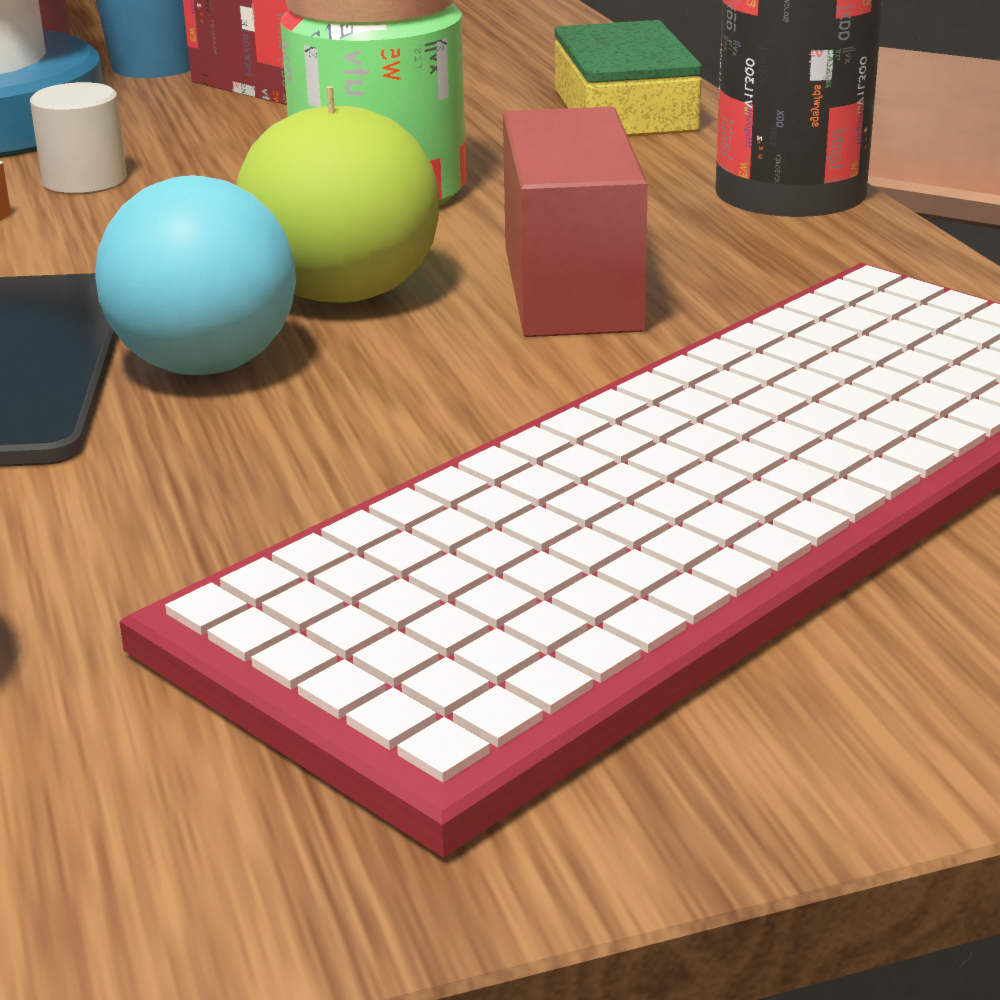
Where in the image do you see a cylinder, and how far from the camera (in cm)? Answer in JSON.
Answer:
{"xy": [78, 138], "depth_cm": 84.2}

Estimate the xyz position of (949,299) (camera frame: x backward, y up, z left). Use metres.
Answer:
(-0.682, 0.075, -0.169)

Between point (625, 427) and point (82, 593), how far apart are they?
0.18m

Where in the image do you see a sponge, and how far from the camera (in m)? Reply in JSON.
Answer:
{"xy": [630, 75], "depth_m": 0.899}

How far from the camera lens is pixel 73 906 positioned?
42.2 centimetres

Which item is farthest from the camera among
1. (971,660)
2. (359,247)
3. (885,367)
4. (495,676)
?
(359,247)

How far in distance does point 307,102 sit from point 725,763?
438 mm

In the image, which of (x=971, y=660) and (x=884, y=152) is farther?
(x=884, y=152)

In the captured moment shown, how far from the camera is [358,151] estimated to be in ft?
2.27

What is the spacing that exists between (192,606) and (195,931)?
114mm

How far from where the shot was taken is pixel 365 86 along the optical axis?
0.79 m

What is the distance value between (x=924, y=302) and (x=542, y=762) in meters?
0.31

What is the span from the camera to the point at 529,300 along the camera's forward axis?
692mm

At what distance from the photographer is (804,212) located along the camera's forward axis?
81.0cm

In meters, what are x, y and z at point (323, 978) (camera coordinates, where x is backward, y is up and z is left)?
(-0.400, -0.105, 0.039)

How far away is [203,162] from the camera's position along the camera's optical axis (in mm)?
894

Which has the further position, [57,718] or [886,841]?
[57,718]

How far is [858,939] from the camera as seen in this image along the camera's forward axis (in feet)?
1.42

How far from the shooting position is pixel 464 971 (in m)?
0.40
